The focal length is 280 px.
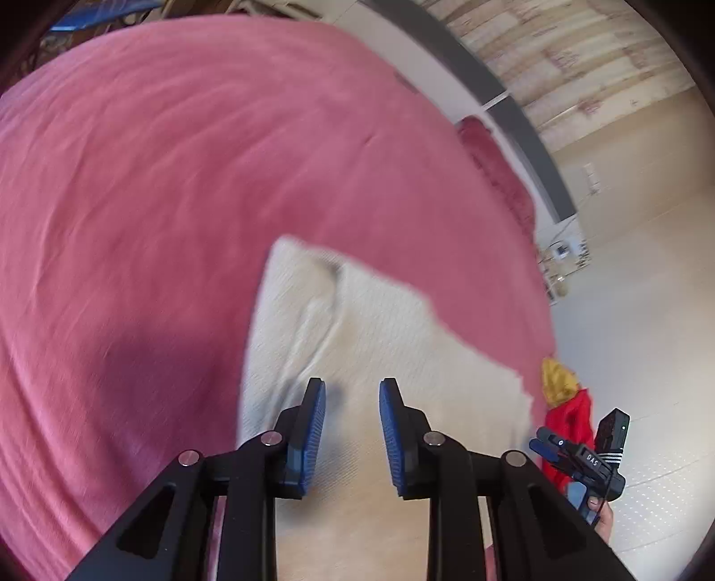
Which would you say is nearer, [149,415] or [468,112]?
[149,415]

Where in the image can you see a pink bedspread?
(188, 188)

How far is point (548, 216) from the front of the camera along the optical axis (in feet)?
4.192

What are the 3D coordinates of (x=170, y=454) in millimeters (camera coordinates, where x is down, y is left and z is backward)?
(72, 91, -101)

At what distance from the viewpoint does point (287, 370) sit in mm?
138

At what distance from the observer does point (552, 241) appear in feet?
4.529

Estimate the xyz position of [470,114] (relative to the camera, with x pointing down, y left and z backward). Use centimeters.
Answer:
(-98.0, -59.1, -101.4)

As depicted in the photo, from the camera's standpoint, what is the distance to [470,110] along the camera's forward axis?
1.000 meters

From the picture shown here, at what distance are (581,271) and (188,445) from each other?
2128mm

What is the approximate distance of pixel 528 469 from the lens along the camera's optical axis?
0.055m

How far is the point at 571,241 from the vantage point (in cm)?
131.8

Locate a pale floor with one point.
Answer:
(635,286)

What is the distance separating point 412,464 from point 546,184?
1707mm

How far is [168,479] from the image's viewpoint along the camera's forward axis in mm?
50

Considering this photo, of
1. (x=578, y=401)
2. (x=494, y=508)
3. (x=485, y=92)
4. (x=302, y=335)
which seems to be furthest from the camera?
(x=485, y=92)

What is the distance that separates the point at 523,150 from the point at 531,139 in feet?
0.283

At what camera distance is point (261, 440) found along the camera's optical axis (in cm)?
7.2

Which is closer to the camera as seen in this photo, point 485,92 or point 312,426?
point 312,426

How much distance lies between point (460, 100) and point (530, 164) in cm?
51.1
